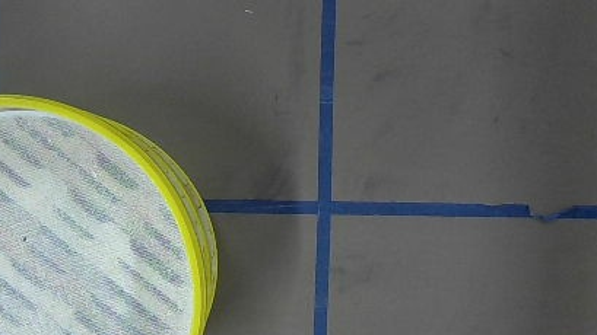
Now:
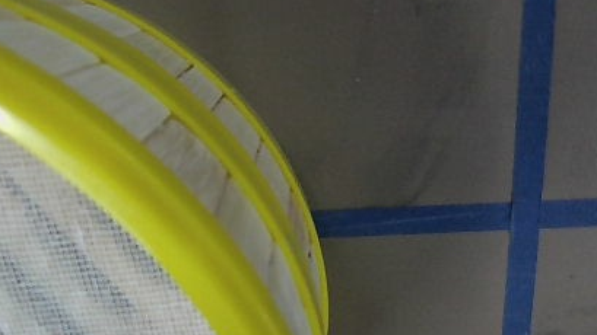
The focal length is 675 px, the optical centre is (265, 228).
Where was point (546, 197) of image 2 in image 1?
[333, 200]
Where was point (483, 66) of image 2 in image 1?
[303, 139]
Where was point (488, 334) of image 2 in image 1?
[309, 267]
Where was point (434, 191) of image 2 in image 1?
[283, 194]
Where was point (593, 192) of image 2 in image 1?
[353, 199]
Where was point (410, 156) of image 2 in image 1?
[272, 177]
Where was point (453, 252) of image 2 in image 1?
[292, 224]
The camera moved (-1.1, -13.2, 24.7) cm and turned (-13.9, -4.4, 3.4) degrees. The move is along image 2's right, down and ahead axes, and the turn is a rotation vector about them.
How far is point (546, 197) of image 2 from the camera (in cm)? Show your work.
Same point in image 1: (333, 200)
Lens distortion: small
Without the rotation = (333, 200) rotated by (13.9, 4.4, -3.4) degrees = (383, 24)
Shift in y = 24 - 197 = -173 px
Pixels from centre = 24 - 228 = -204 px
Depth = (focal length × move down - pixels from centre × move ahead) / shift = (675 × (-13.2) - (-204) × 24.7) / (-173) = (-8910 - (-5038.8)) / (-173) = -3871.2 / (-173) = 22.4 cm
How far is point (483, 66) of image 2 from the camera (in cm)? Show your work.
Same point in image 1: (303, 139)
Lens distortion: small
Without the rotation = (303, 139) rotated by (13.9, 4.4, -3.4) degrees = (349, -42)
Shift in x = 349 - 483 = -134 px
Pixels from centre = 349 - 265 = 84 px
Depth = (focal length × move right - pixels from centre × move ahead) / shift = (675 × (-1.1) - 84 × 24.7) / (-134) = (-742.5 - 2074.8) / (-134) = -2817.3 / (-134) = 21.0 cm
